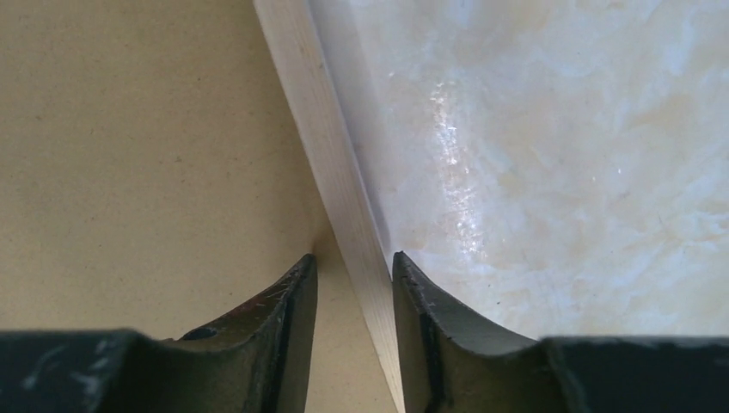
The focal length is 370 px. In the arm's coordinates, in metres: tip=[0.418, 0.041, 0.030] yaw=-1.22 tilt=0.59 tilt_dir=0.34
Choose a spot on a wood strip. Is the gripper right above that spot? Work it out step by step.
Wood strip: pixel (370, 290)
Where the gripper would land: (355, 254)
Offset right in the image ~ 0.006 m
Offset up in the image ~ -0.017 m
Image right, in the arm's axes = (cos(yaw), sin(yaw)) = (cos(-1.22), sin(-1.22)) = (0.344, -0.939)
Image up, in the arm's axes = (-sin(yaw), cos(yaw)) = (0.939, 0.344)
Move = offset right * image right + offset up * image up = 0.006 * (0.344, -0.939) + (-0.017) * (0.939, 0.344) = (-0.014, -0.011) m
Goal = tip + move = (0.418, 0.041) + (-0.014, -0.011) = (0.404, 0.030) m
Length of the move = sqrt((-0.014)**2 + (-0.011)**2) = 0.018 m
Lined up (within 0.02 m)? 0.018 < 0.02, so yes
